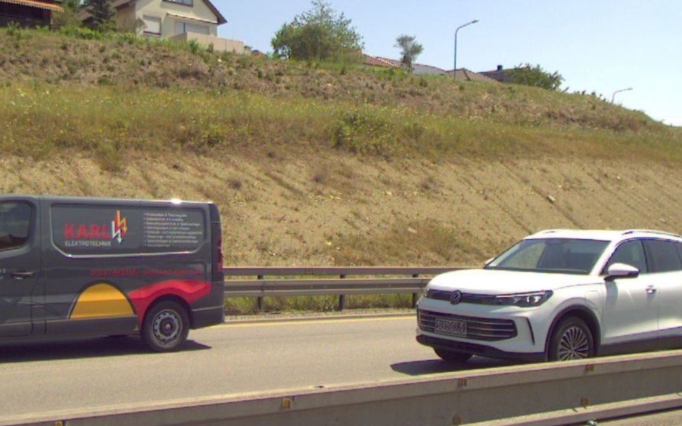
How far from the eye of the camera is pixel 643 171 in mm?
39441

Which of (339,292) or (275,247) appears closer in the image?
(339,292)

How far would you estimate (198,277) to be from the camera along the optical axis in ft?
32.2

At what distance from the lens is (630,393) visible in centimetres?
710

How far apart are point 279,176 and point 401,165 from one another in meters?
6.28

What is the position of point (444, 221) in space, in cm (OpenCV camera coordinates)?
(327, 26, 2534)

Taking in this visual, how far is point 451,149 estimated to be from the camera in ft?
104

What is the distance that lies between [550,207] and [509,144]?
5.00 metres

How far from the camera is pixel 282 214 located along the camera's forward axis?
70.5 ft

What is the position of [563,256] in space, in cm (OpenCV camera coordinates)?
(305, 59, 1104)

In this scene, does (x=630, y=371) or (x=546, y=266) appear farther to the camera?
(x=546, y=266)

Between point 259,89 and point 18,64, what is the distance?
38.6ft

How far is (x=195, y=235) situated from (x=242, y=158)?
14.0 meters

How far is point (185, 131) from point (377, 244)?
6886 millimetres

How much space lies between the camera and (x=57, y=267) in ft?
28.4

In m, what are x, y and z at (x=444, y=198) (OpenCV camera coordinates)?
(3.52, -0.46, 27.18)

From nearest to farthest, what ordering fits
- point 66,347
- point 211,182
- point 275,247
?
point 66,347 < point 275,247 < point 211,182

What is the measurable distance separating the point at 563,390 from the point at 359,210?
17111 millimetres

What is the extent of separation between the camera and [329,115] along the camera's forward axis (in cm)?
2818

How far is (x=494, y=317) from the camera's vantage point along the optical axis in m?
9.09

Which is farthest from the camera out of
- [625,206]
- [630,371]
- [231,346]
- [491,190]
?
[625,206]

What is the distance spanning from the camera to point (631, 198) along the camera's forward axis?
115 feet

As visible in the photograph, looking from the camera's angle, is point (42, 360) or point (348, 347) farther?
point (348, 347)
